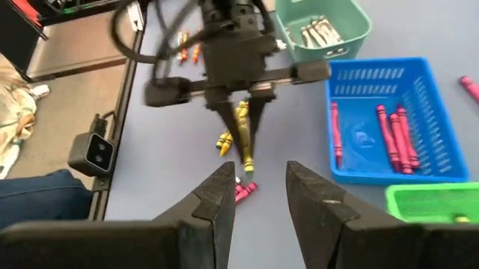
Question: How far am I from the blue tray at pixel column 391, row 81, measured at the fingertips?
A: 27.8 cm
B: 47.9 cm
Answer: A

Question: How much reach is still needed along the approach axis to get level with the green tray at pixel column 431, row 202?
A: 37.3 cm
B: 18.6 cm
C: 9.2 cm
Answer: C

Question: For alignment with the green tray at pixel column 431, row 202, would you move the gripper left or right?
A: right
B: left
Answer: A

Question: In the gripper frame, what's the up/down move from the current aim to the green tray at pixel column 431, row 202?
A: up: 8.4 cm
B: down: 8.4 cm
Answer: B

